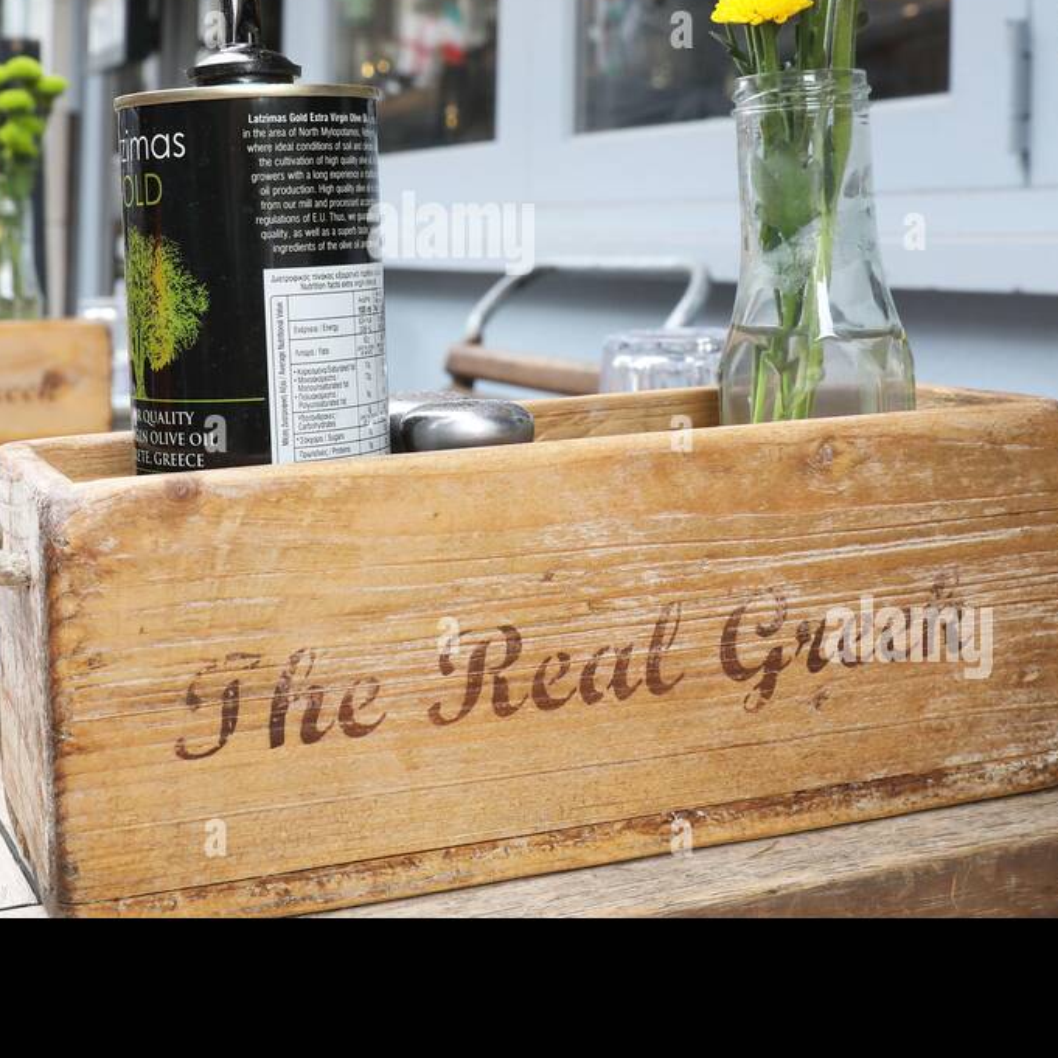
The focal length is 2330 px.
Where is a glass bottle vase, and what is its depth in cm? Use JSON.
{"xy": [811, 257], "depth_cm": 77.2}
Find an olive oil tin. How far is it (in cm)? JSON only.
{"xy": [254, 254], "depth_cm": 70.9}
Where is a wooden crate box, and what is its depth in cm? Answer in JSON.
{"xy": [533, 651], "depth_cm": 69.8}
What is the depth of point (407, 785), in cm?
68.5
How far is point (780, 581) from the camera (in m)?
0.726
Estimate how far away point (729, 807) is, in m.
0.718
